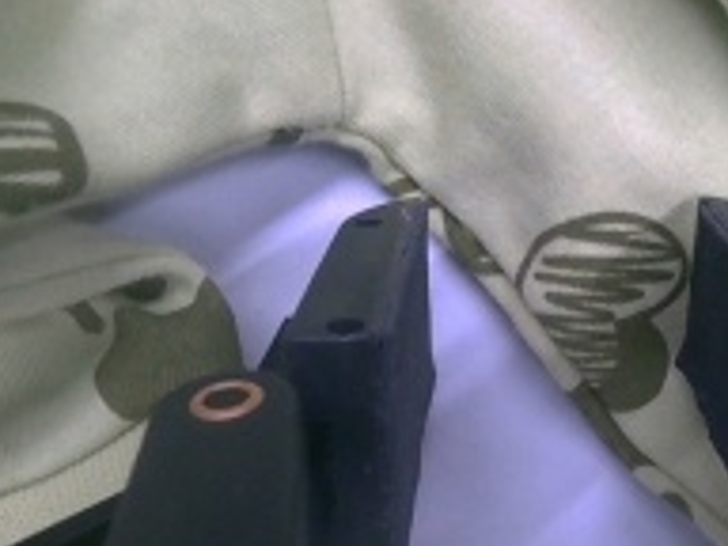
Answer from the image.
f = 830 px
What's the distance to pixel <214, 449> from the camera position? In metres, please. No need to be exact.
0.07
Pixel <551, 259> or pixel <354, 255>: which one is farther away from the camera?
pixel <551, 259>
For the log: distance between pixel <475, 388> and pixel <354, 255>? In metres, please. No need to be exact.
0.04
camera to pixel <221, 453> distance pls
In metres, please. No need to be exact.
0.07
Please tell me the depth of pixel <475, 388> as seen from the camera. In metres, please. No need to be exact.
0.13
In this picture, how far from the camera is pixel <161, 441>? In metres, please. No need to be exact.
0.08
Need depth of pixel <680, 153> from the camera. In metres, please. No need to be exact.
0.12
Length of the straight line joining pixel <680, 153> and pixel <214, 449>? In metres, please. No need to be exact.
0.08
